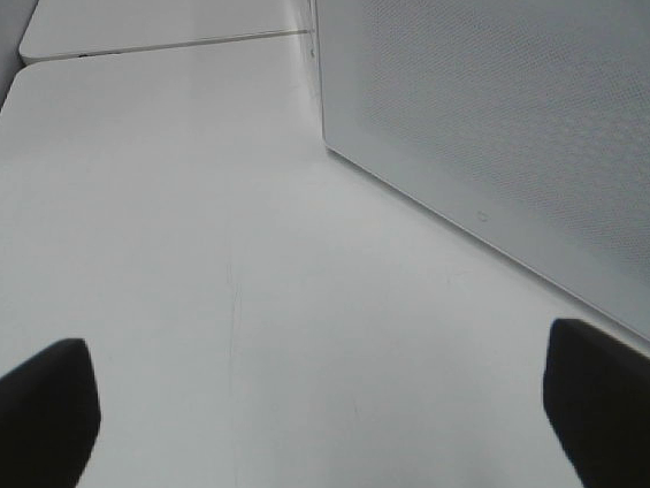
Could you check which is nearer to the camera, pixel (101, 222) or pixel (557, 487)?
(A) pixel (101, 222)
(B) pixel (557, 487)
B
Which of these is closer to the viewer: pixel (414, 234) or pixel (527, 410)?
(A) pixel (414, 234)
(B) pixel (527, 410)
B
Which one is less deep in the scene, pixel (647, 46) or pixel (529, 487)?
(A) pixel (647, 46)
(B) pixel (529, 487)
A
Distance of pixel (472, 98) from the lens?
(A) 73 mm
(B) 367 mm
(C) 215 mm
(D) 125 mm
B
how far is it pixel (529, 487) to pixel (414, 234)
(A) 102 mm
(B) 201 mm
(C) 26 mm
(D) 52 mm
B
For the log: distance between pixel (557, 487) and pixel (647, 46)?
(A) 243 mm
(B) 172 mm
A
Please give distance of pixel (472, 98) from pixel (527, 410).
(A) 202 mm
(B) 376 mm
A
